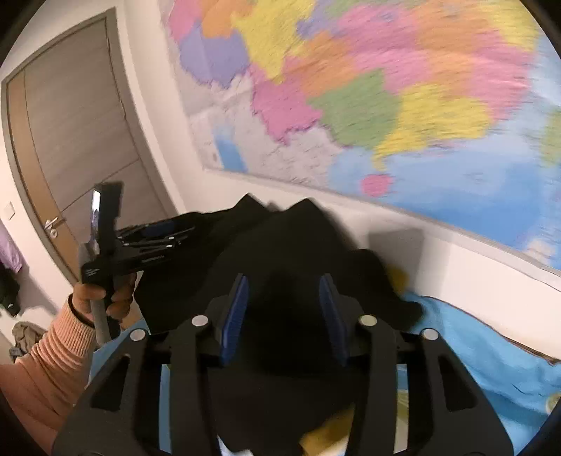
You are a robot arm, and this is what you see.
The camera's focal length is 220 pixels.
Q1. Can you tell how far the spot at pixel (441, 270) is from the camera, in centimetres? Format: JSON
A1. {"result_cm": 18.0}

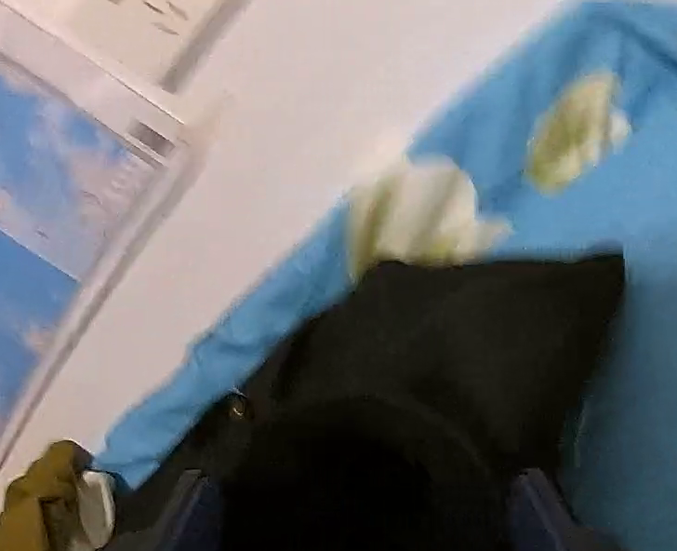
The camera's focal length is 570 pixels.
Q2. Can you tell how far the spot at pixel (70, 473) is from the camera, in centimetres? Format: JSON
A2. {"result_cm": 53.5}

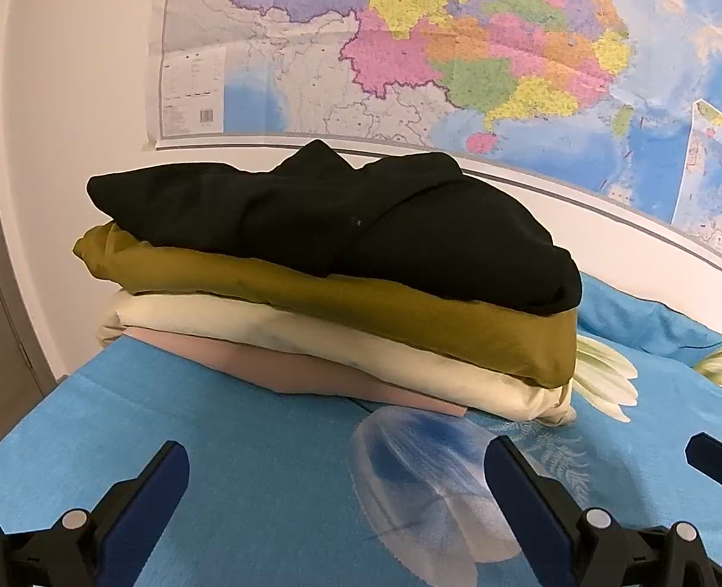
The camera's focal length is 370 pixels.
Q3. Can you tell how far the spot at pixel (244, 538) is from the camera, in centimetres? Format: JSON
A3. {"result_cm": 15.7}

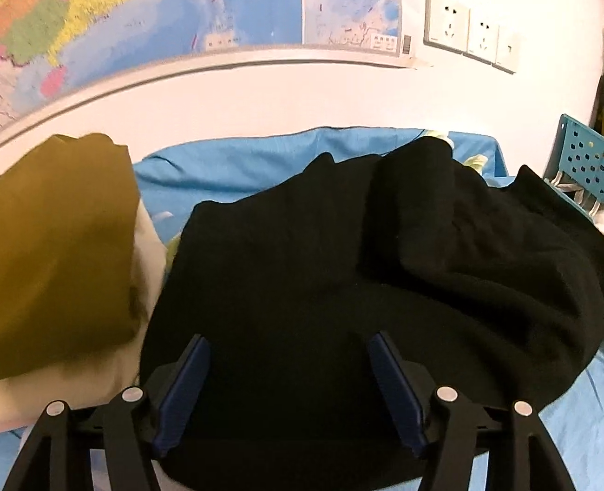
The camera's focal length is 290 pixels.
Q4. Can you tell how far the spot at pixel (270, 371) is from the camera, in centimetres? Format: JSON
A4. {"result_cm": 11.7}

